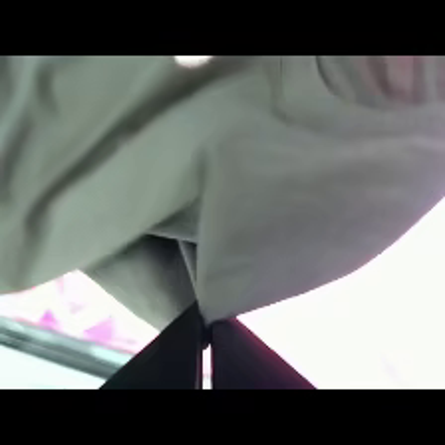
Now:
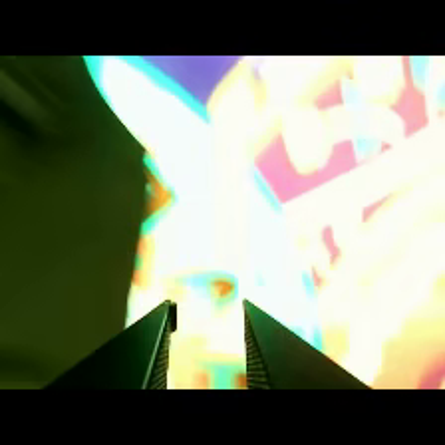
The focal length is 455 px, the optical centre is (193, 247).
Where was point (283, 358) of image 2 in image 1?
on the gripper
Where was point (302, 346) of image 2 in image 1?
on the gripper
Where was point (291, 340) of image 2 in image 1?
on the gripper
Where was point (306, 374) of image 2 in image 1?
on the gripper
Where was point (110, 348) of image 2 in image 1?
on the gripper
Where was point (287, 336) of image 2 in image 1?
on the gripper
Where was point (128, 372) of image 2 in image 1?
on the gripper
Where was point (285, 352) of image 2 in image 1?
on the gripper
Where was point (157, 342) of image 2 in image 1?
on the gripper
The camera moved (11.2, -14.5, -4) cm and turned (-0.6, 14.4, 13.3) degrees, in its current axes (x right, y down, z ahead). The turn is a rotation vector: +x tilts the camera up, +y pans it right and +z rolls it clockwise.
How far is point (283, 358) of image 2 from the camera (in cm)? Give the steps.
Same point in image 1: it moves with the camera, so can't triangulate
Estimated depth ≈ 11.9 cm
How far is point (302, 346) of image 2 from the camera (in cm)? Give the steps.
Same point in image 1: it moves with the camera, so can't triangulate
Estimated depth ≈ 12.5 cm
